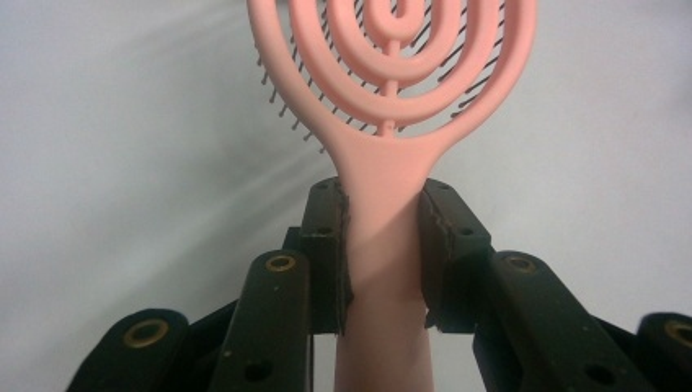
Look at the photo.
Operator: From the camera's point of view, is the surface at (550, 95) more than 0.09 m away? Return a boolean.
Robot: true
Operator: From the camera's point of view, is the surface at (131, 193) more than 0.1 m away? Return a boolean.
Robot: true
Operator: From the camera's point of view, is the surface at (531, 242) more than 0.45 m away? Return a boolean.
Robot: false
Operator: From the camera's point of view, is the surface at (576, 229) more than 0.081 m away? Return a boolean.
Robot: true
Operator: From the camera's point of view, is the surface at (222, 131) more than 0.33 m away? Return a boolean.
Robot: false
